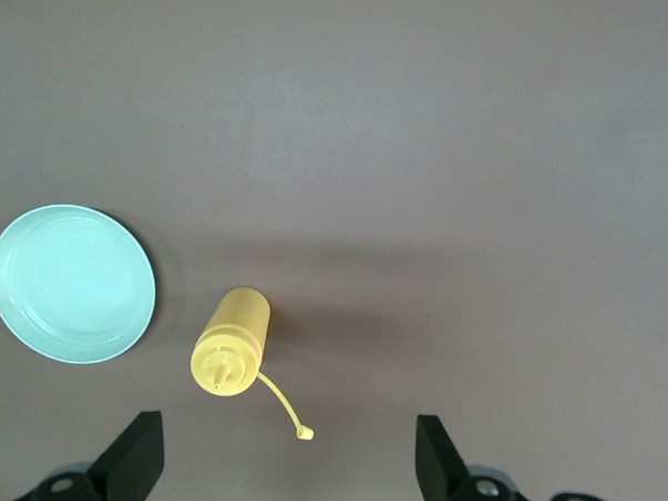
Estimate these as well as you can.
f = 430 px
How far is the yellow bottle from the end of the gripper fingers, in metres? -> approx. 0.228 m
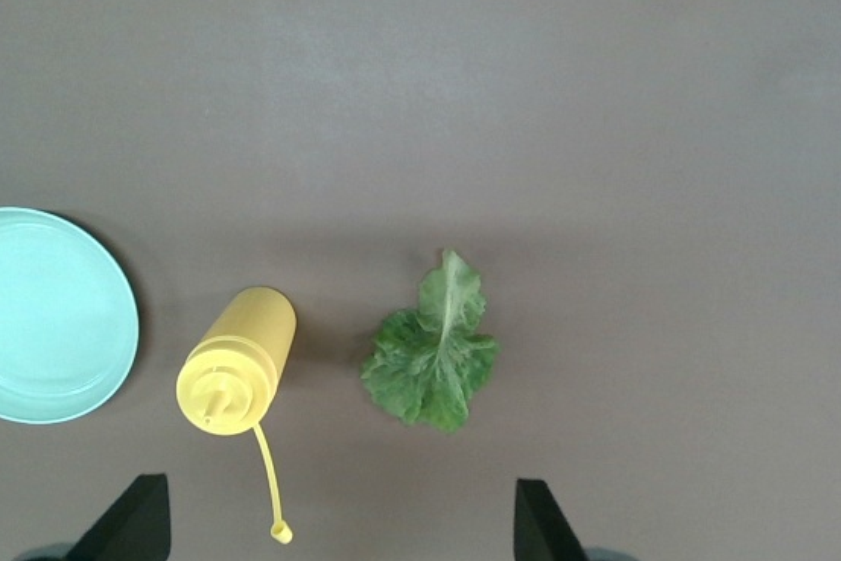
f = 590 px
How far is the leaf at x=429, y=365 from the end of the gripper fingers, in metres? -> approx. 0.379 m
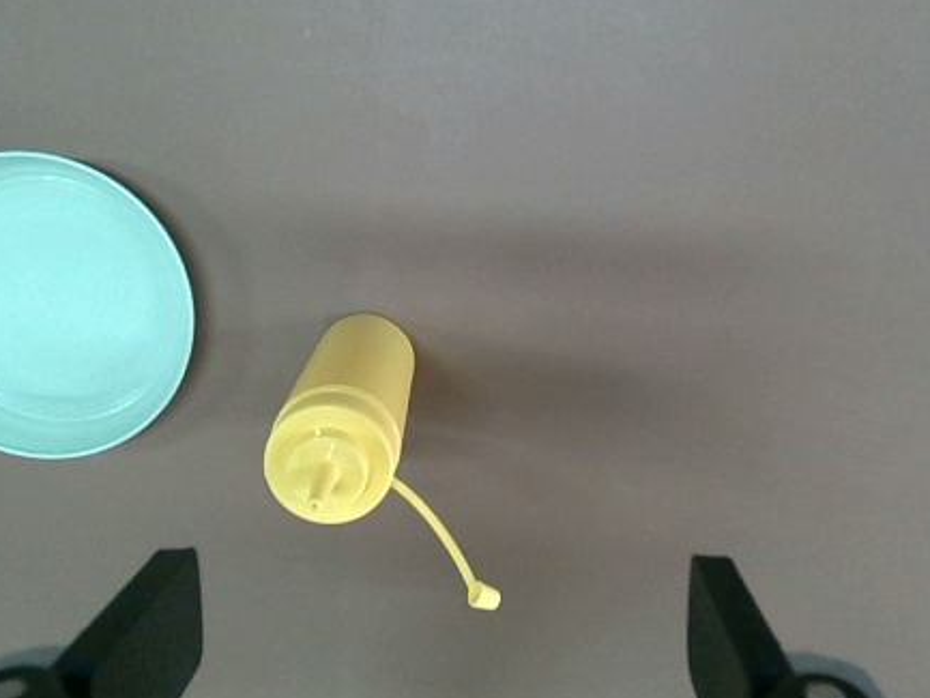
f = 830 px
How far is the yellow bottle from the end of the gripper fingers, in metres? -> approx. 0.229 m
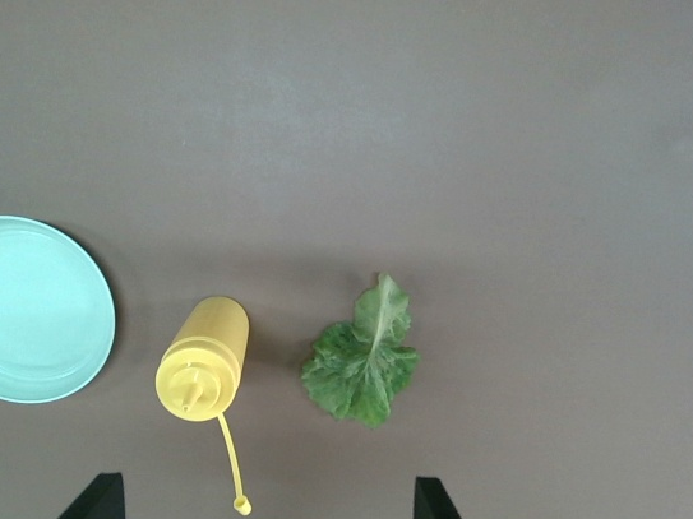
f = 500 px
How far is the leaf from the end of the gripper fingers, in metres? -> approx. 0.374 m
